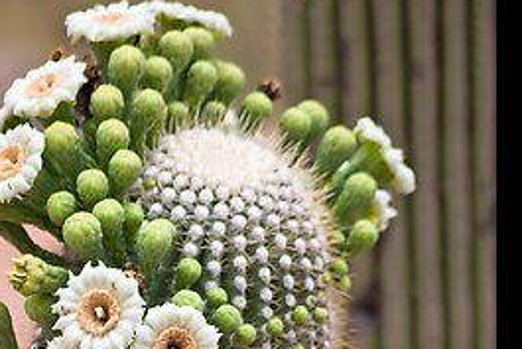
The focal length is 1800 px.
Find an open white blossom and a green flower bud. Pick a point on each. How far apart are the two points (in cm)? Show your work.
Open white blossom: at (192, 16), depth ≈ 163.7 cm
Green flower bud: at (0, 334), depth ≈ 153.2 cm
Gap across the image ≈ 33.2 cm
Depth gap = 163.7 - 153.2 = 10.5 cm
Straight-line distance = sqrt(gap across the image^2 + depth gap^2) = sqrt(33.2^2 + 10.5^2) = 34.8 cm
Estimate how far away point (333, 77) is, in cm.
229.5
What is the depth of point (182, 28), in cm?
165.1
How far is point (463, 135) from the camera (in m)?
2.320
